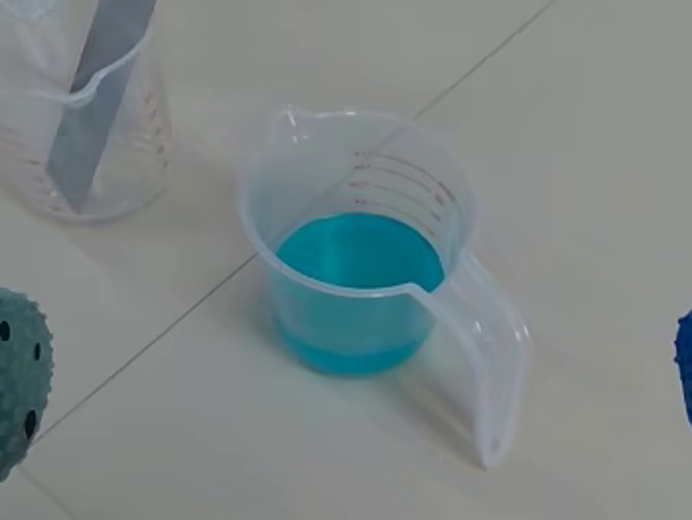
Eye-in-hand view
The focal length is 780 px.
What depth would a depth sensor at the camera report for the point at (276, 182)? [cm] Answer in JSON. Answer: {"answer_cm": 32.9}
How far does the camera sit from the point at (661, 199)? [cm] Answer in JSON. Answer: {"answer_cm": 41.7}
Find the depth of the point at (541, 46). [cm] Answer in JSON. Answer: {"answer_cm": 49.7}
What is the true 3D distance from the point at (95, 264) to the point at (661, 199)? [cm] Answer in JSON. Answer: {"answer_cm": 30.1}
Which object lies further away from the lens, the point at (95, 264) or the point at (351, 487)? Answer in JSON. Answer: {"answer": "point at (95, 264)"}
